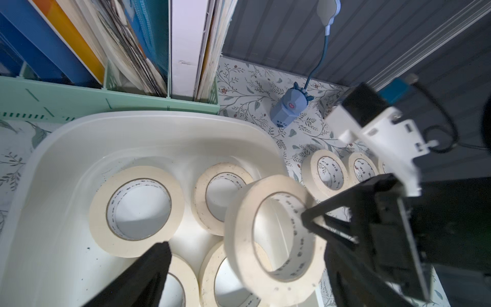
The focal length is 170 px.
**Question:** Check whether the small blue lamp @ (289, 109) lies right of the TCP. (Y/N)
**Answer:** Y

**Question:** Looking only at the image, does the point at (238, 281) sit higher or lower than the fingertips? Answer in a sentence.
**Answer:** In the image, the point at (238, 281) appears lower than the fingertips.

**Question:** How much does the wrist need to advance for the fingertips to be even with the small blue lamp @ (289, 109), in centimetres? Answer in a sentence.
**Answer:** Looking down the gripper's axis, the fingertips are behind the small blue lamp @ (289, 109) by 34.1 centimeters.

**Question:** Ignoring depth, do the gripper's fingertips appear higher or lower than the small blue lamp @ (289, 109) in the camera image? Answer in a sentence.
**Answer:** In the camera image, the gripper's fingertips appear lower than the small blue lamp @ (289, 109).

